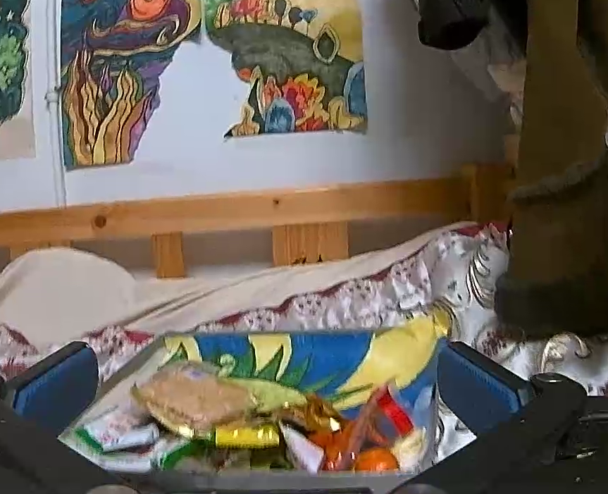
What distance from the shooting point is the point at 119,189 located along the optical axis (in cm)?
84.9

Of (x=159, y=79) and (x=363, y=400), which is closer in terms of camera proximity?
(x=363, y=400)

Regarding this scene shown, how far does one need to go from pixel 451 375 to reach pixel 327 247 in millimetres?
696

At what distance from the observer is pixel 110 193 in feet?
2.784

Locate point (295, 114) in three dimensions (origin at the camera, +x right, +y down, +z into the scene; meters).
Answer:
(-0.013, -0.216, 0.846)

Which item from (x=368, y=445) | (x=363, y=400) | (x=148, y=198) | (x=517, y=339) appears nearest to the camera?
(x=368, y=445)

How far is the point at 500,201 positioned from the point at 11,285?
2.504 ft

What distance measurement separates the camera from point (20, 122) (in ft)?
2.669

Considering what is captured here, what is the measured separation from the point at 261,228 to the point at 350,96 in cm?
26.4

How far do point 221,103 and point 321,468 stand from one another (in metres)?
0.635

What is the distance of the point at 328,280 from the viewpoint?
0.726m

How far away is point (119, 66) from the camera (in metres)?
0.811

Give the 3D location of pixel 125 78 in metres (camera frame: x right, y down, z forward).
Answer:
(-0.297, -0.281, 0.815)

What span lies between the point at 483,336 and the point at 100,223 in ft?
1.947

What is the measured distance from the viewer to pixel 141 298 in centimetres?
73.1

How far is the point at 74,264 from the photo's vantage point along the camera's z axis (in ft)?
2.438

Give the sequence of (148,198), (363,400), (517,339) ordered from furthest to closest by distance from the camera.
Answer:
(148,198), (363,400), (517,339)

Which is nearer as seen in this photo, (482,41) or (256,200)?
(482,41)

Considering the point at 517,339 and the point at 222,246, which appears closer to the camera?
the point at 517,339

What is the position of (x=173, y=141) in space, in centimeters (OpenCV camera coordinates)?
(-21.4, -17.3, 84.1)

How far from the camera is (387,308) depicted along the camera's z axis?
2.140 ft

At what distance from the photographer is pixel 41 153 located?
2.712ft

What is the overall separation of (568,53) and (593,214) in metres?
0.142
